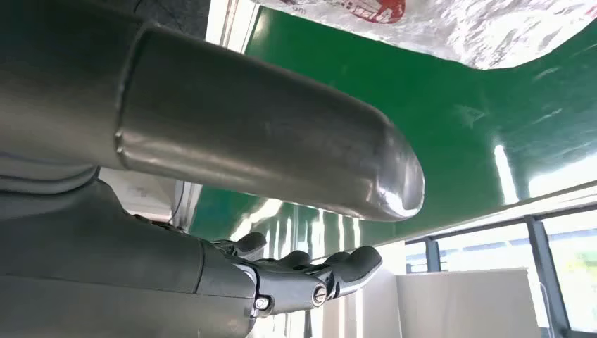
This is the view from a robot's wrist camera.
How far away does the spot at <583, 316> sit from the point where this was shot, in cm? The spot at <583, 316> sits about 230.1 centimetres away.
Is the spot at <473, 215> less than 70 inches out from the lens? yes
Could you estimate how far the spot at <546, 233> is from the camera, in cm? I'd estimate 260.1 centimetres.
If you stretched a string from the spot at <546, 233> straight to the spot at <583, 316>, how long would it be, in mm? Estimated: 646 millimetres.
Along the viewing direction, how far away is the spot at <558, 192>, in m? I'd estimate 0.697 metres.
